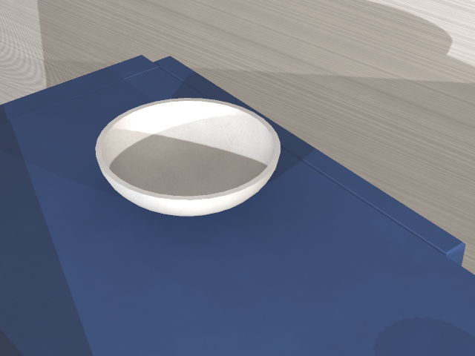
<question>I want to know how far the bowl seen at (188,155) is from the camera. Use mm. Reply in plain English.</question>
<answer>The bowl seen at (188,155) sits about 508 mm away.</answer>
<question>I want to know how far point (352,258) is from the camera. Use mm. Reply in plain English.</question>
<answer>Point (352,258) sits about 449 mm away.</answer>
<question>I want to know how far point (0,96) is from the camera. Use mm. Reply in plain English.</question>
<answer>Point (0,96) sits about 1191 mm away.</answer>
